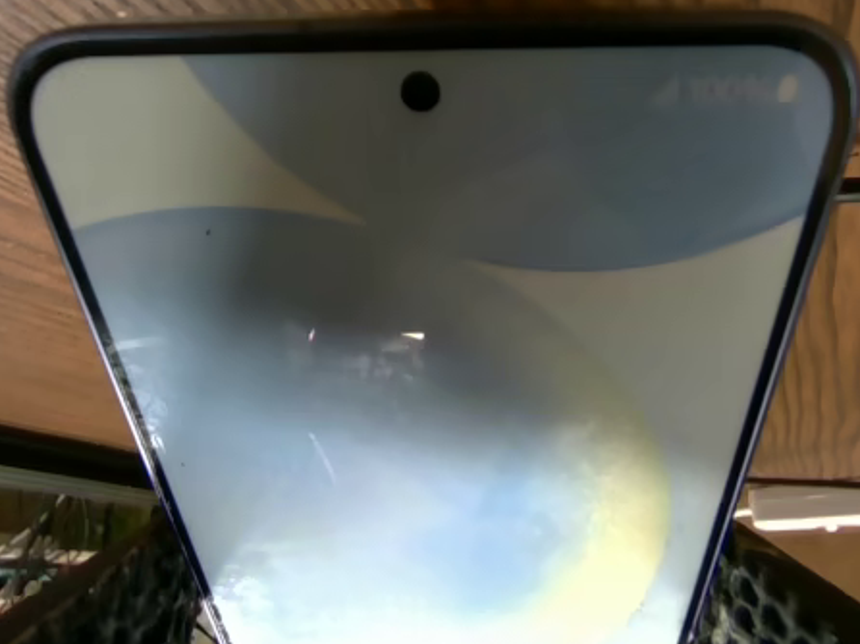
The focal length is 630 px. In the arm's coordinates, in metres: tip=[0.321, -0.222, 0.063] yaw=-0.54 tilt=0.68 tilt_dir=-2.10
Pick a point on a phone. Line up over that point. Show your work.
Phone: at (440, 232)
Going straight down, the gripper lands at: (454, 548)
Offset right in the image: about -0.001 m
Offset up in the image: about 0.052 m
Image right, in the arm's axes = (cos(yaw), sin(yaw)) = (cos(-0.54), sin(-0.54)) = (0.858, -0.514)
Image up, in the arm's axes = (-sin(yaw), cos(yaw)) = (0.514, 0.858)
Move = offset right * image right + offset up * image up = -0.001 * (0.858, -0.514) + 0.052 * (0.514, 0.858) = (0.026, 0.045) m
Goal = tip + move = (0.321, -0.222) + (0.026, 0.045) = (0.347, -0.177) m
Length of the move = sqrt(0.026^2 + 0.045^2) = 0.052 m
Lined up before moving (within 0.02 m)? 0.052 >= 0.02, so no
